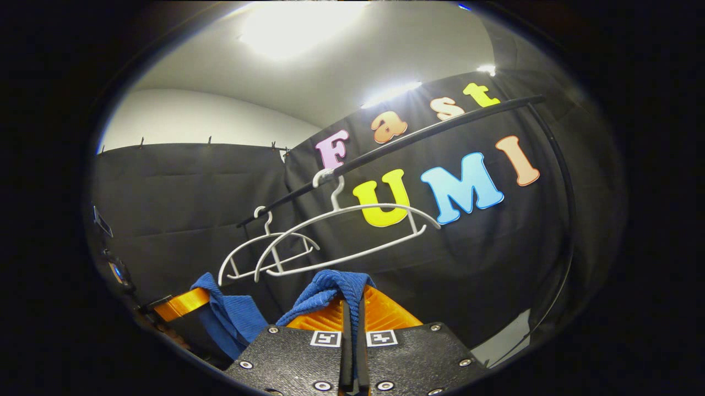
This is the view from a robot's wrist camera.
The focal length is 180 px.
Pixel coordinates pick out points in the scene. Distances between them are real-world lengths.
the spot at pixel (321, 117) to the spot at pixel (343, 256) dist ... 2496 millimetres
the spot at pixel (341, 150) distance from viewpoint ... 1094 millimetres
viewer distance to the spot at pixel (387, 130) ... 970 millimetres
